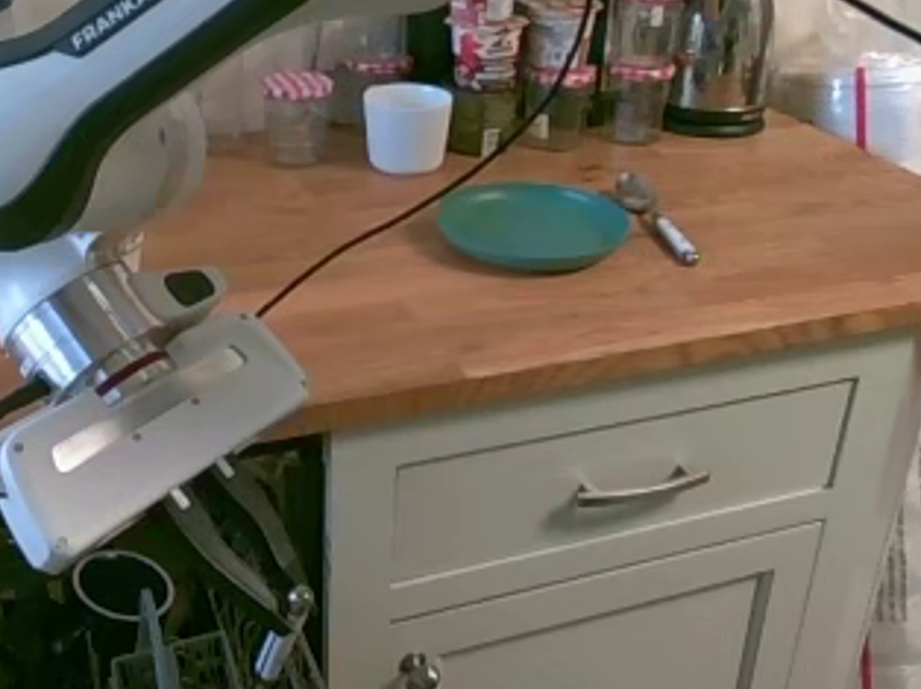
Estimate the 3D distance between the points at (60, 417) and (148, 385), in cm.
5.9
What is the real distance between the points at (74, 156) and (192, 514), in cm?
21.8
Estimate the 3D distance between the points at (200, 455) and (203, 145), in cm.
17.8
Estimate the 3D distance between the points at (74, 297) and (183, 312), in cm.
6.8
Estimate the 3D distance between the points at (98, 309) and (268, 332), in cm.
11.7
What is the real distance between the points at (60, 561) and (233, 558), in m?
0.095
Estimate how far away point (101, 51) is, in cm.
54.4
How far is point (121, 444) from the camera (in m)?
0.643
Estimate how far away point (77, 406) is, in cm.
64.3
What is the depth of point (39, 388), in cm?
65.2
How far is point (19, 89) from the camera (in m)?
0.551
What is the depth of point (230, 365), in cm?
70.1
